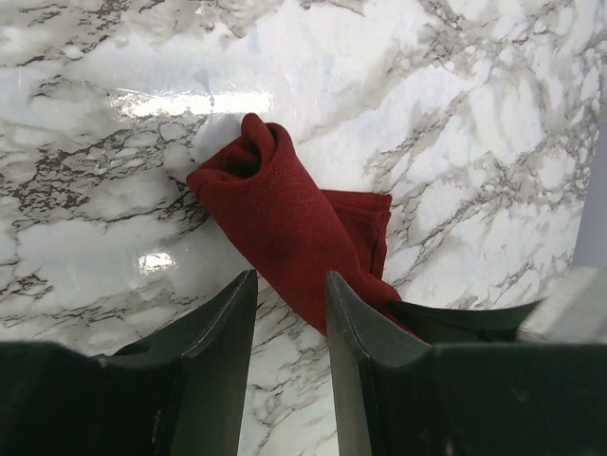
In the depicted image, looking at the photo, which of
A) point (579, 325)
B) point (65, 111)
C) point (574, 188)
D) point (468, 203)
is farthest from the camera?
point (574, 188)

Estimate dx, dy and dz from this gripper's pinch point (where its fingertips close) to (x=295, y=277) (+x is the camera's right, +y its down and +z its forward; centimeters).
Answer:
(0.0, 0.8, 6.9)

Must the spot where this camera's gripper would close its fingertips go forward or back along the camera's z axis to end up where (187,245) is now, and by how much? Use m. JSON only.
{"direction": "forward", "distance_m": 0.047}

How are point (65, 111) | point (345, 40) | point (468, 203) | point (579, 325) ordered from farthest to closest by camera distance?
point (468, 203) → point (345, 40) → point (65, 111) → point (579, 325)

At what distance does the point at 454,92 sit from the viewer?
0.304 m

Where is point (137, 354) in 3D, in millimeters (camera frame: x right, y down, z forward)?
(-32, 23, 69)

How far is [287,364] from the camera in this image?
263 millimetres

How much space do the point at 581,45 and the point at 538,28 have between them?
0.118 meters

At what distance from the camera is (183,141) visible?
0.182 meters

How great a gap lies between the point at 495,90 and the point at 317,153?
0.707 ft

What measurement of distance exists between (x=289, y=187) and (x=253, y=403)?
154 millimetres

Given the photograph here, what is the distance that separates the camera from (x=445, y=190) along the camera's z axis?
32.9 centimetres

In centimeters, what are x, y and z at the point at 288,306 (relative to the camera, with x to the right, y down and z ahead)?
(-1.2, 4.9, 25.0)

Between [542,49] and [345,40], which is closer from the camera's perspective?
[345,40]

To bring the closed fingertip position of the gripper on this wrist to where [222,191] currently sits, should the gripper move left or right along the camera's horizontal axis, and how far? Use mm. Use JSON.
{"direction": "left", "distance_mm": 33}

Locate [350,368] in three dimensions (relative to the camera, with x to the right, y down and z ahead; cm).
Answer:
(0.8, 2.5, 6.9)

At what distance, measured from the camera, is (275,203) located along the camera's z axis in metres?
0.192

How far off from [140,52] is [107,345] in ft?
0.457

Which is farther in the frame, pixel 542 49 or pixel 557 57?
pixel 557 57

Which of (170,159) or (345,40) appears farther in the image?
(345,40)

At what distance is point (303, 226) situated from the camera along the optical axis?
209 millimetres

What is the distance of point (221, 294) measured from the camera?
0.115 meters

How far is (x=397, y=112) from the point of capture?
26.9cm

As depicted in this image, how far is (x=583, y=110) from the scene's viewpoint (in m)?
0.479

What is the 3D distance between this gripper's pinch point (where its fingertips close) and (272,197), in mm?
56

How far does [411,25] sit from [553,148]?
0.303 metres

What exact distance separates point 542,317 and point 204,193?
0.473 feet
